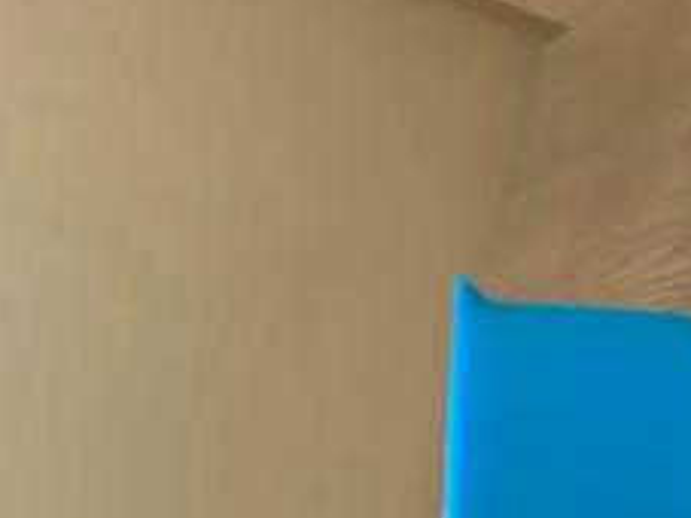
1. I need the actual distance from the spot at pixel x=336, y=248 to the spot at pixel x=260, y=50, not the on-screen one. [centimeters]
approx 18.0 cm
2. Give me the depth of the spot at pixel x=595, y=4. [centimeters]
The camera is 84.0 cm from the spot at pixel x=595, y=4.
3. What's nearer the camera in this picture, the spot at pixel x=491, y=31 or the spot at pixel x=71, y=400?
It looks like the spot at pixel x=71, y=400 is nearer.
